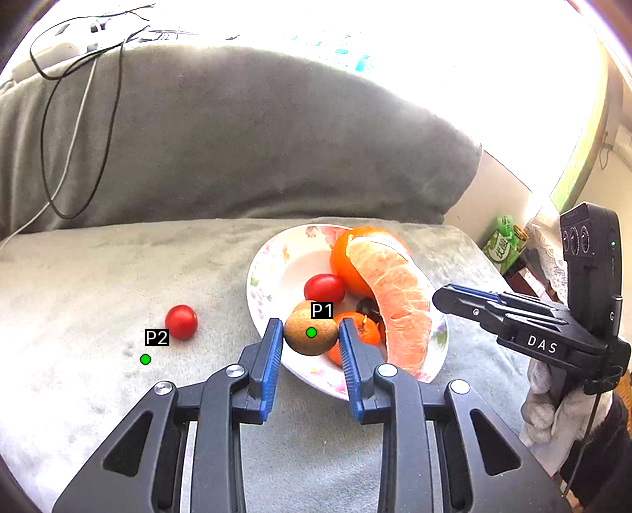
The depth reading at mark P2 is 0.132 m.
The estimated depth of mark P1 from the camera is 0.112 m.
